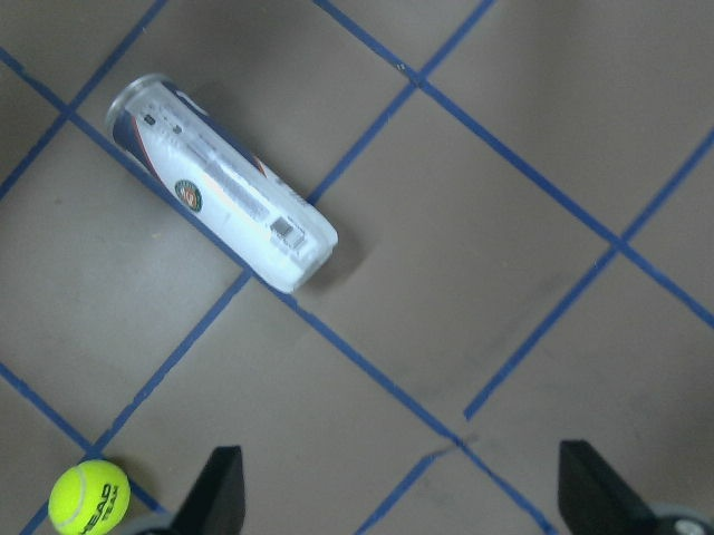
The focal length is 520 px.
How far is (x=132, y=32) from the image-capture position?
0.500 metres

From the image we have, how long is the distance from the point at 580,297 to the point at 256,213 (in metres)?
0.301

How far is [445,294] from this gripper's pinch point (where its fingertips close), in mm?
331

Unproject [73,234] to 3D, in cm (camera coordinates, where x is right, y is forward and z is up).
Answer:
(-27.7, 50.2, 3.4)

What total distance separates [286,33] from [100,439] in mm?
429

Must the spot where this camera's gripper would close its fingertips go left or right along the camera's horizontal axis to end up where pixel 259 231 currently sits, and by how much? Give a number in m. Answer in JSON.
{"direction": "left", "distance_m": 0.092}

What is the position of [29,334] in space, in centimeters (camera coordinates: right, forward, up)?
(-32.1, 50.3, -6.4)

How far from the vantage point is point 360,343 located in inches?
19.16

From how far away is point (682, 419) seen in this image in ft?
1.544

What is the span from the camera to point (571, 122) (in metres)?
0.477

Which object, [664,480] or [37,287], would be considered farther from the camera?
[37,287]

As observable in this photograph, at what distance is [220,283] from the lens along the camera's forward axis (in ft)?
1.621

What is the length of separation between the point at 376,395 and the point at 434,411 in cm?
5.6

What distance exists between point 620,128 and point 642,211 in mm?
78

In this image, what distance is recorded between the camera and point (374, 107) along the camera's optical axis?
1.598 feet

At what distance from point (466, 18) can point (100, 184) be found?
1.254ft

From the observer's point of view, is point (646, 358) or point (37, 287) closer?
point (646, 358)

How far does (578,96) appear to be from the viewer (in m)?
0.477

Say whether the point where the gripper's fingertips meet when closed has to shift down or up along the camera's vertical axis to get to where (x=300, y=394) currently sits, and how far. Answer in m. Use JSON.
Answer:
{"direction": "down", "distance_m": 0.060}

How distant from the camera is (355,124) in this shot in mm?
488

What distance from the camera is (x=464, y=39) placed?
1.583 feet

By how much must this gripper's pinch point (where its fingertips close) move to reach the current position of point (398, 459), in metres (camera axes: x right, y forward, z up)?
(0.026, 0.324, -0.120)

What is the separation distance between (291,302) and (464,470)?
22.5 cm

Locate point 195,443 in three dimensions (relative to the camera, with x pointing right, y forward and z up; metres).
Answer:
(-0.155, 0.494, -0.166)
